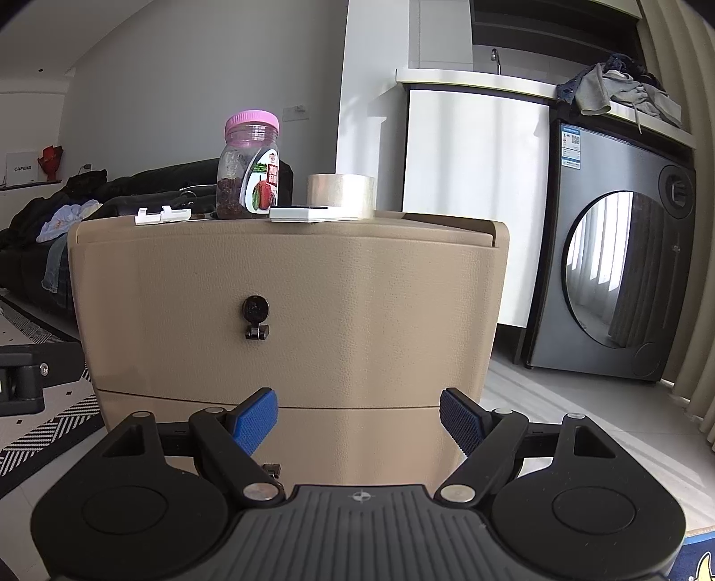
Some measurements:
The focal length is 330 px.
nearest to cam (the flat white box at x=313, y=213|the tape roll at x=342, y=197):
the flat white box
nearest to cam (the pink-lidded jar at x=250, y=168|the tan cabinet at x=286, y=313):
the tan cabinet
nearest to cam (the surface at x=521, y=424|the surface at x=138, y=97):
the surface at x=521, y=424
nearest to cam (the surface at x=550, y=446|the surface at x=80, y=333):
the surface at x=550, y=446
